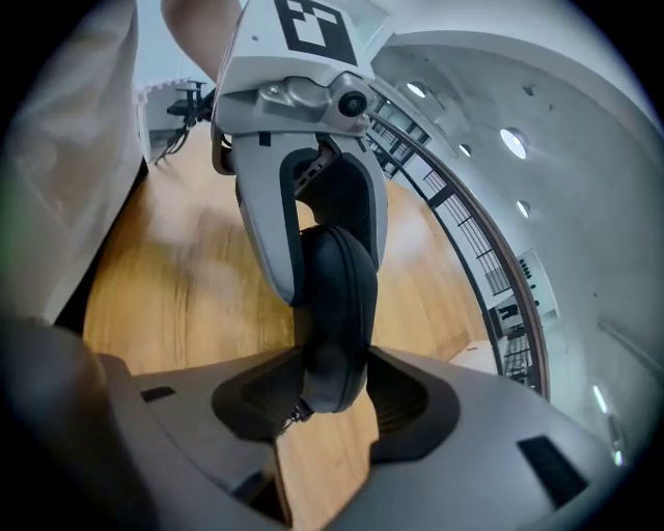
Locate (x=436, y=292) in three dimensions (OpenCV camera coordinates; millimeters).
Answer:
(260, 63, 359)

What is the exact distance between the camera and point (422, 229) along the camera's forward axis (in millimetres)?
512

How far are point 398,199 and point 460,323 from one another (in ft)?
1.521

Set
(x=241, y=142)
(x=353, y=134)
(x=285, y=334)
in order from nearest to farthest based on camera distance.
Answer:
1. (x=241, y=142)
2. (x=353, y=134)
3. (x=285, y=334)

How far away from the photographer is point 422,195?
0.880 m

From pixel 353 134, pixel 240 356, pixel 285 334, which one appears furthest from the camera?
pixel 285 334

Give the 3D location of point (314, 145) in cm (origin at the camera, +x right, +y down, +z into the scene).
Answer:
(-1.3, -7.7, 8.3)

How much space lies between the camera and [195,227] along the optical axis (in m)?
0.161

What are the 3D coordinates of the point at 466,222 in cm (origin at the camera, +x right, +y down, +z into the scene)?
(430.9, -150.5, 415.4)

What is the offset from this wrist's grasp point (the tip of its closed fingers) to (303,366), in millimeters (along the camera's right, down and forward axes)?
(-14, 12, -14)

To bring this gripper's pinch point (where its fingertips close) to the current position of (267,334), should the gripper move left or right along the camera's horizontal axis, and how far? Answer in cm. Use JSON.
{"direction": "left", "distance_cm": 6.6}

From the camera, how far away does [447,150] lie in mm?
3772

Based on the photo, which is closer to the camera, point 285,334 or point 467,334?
point 285,334

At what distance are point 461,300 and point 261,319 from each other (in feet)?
1.865

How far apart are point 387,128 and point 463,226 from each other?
494.5cm

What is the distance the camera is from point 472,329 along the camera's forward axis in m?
0.395

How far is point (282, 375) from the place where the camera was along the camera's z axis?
66mm

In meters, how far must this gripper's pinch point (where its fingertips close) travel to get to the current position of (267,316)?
0.088

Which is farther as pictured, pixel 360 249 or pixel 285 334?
pixel 285 334

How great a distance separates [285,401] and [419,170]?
6.548 meters

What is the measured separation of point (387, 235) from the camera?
364 mm

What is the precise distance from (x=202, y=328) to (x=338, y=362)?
138mm

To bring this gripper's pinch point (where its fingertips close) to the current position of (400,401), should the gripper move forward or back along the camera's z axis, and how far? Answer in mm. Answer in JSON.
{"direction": "back", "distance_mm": 51}

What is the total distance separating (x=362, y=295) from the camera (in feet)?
0.293

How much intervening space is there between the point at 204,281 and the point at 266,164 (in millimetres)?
148

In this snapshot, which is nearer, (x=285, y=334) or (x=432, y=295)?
(x=285, y=334)

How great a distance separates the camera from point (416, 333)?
0.852ft
